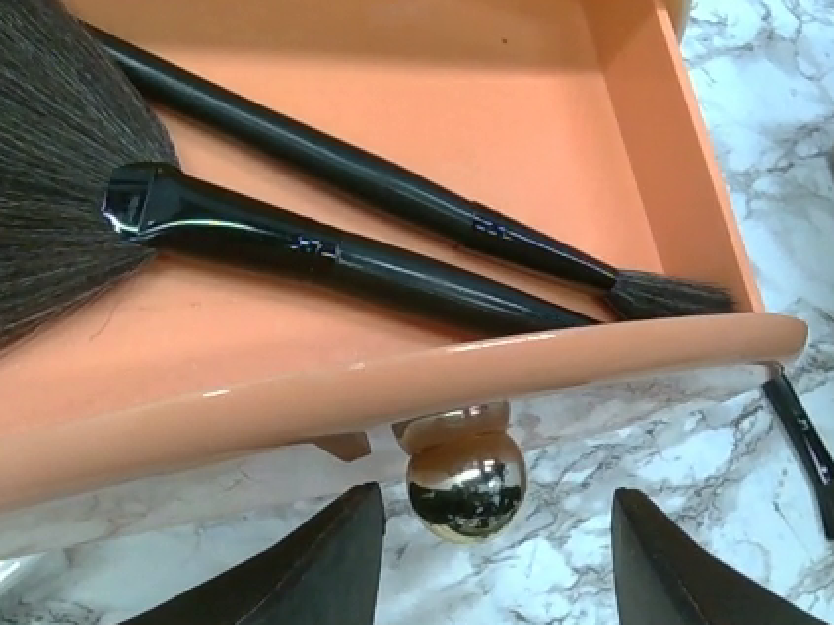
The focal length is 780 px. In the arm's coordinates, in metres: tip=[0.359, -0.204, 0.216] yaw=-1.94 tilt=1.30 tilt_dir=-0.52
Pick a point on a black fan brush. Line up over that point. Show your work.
Black fan brush: at (40, 190)
Where the gripper would land: (496, 505)
Offset right in the image ≈ -0.088 m
Offset up in the image ≈ 0.051 m
Image right, in the arm's axes = (cos(yaw), sin(yaw)) = (cos(-1.94), sin(-1.94)) = (-0.361, -0.933)
Image up, in the arm's axes = (-sin(yaw), cos(yaw)) = (0.933, -0.361)
Move = offset right × image right + offset up × image up = -0.088 × (-0.361, -0.933) + 0.051 × (0.933, -0.361) = (0.079, 0.064) m
New position = tip + move = (0.359, -0.204) + (0.079, 0.064) = (0.438, -0.140) m
Distance to move = √(0.079² + 0.064²) = 0.102 m
Lined up before moving (within 0.02 m)? 0.102 ≥ 0.02, so no
